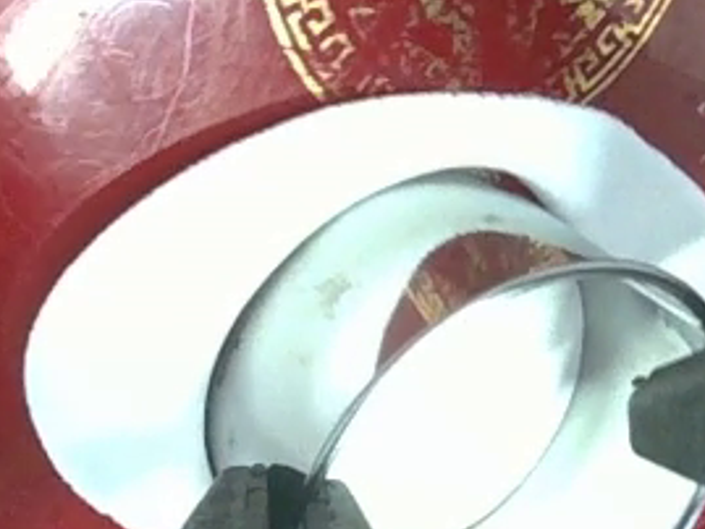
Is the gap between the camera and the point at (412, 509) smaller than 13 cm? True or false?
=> False.
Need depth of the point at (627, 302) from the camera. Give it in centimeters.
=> Around 17 cm.
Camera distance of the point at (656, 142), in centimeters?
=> It's 18 cm away.
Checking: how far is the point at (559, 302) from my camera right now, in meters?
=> That's 0.17 m.
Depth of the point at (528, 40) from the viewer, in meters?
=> 0.16 m, roughly.
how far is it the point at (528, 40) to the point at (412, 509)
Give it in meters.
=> Roughly 0.07 m.
